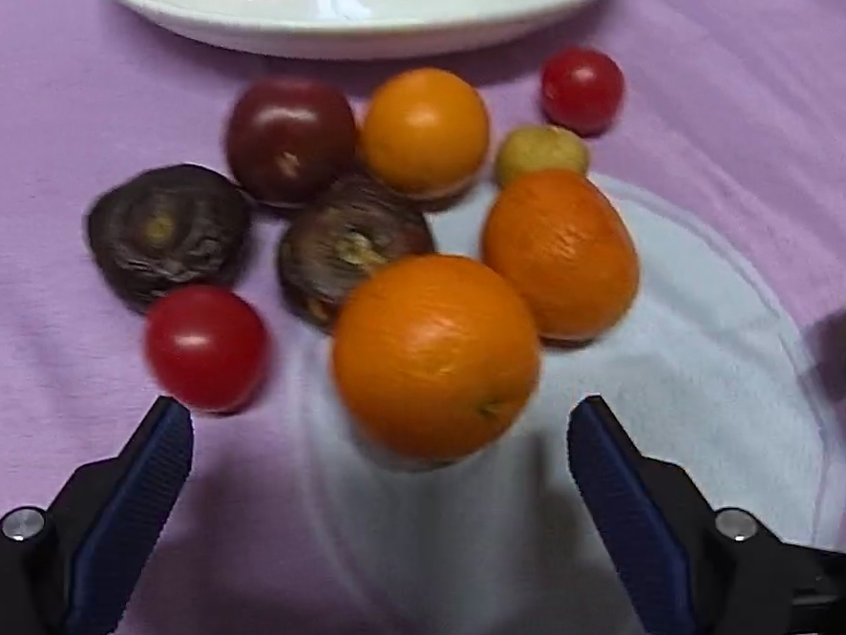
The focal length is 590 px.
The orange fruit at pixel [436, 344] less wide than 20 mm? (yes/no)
No
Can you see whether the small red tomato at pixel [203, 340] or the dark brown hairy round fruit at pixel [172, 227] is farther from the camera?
dark brown hairy round fruit
